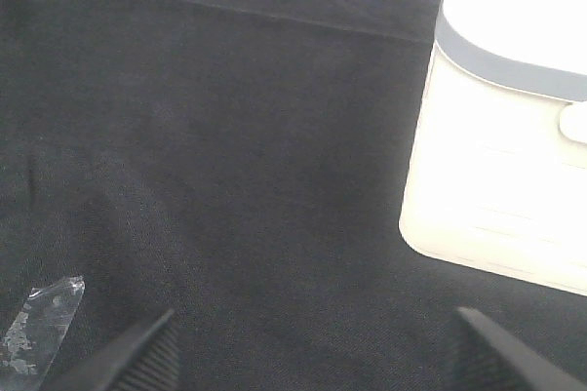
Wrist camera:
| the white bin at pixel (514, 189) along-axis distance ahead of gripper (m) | 0.210 |
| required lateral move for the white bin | right |
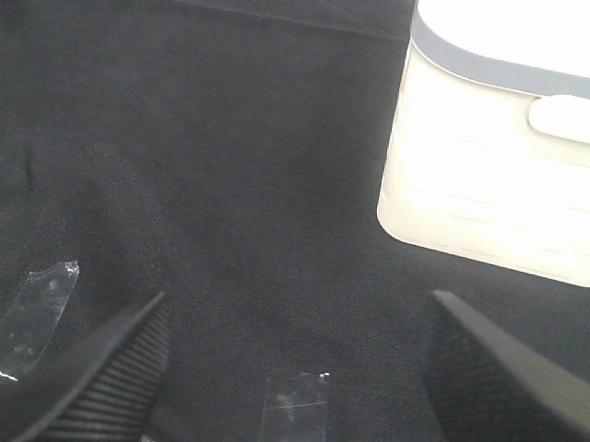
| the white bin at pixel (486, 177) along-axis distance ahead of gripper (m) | 0.209 |
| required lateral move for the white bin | right |
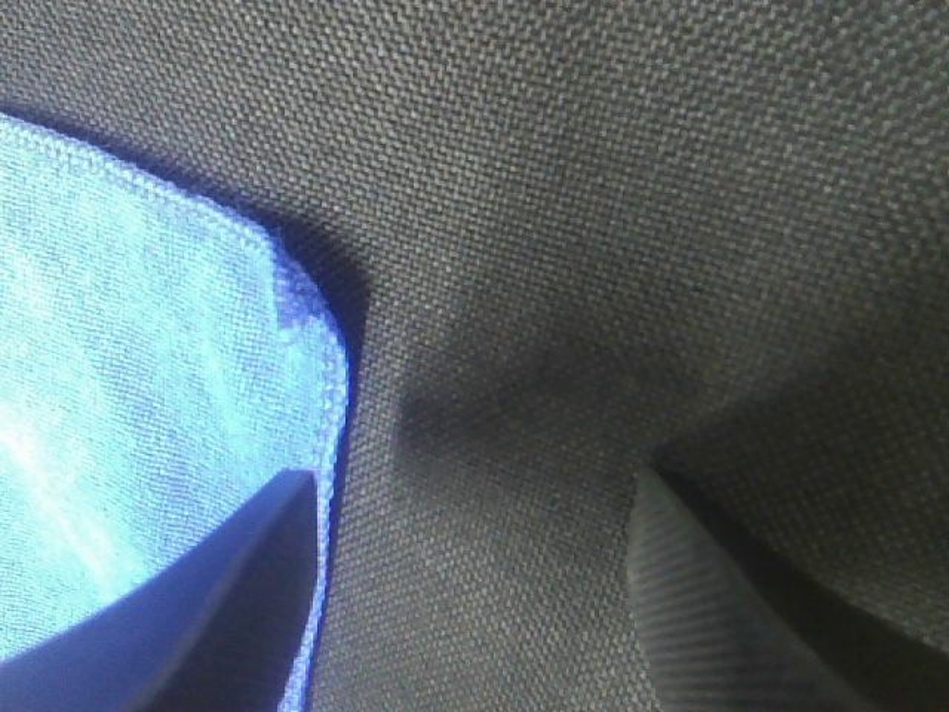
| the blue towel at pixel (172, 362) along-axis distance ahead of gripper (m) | 0.032 |
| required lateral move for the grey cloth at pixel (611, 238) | right |
